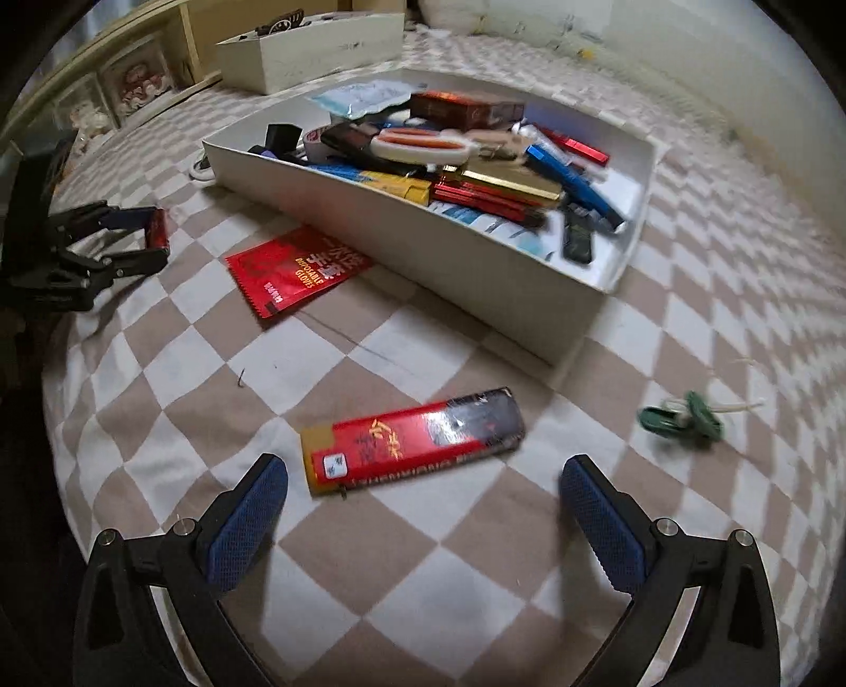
### how far and which way, in camera directions (left/right, up/down, forward/back), is the red foil glove packet at pixel (298, 269) from the flat red-and-black lighter at pixel (413, 438)?
2.4 inches to the left / 2.9 inches up / 1.7 inches forward

### Can you tell me if the small green clip at pixel (682, 419) is right or left of the red foil glove packet at pixel (298, 269) in this shot?
right

### I need the image direction: is the red foil glove packet at pixel (298, 269) up or down from the small green clip at pixel (682, 419) in this shot?
up

### Looking at this image, is the flat red-and-black lighter at pixel (413, 438) narrow enough for a gripper whose fingers open to 2.1 inches? Reply YES or NO.
YES

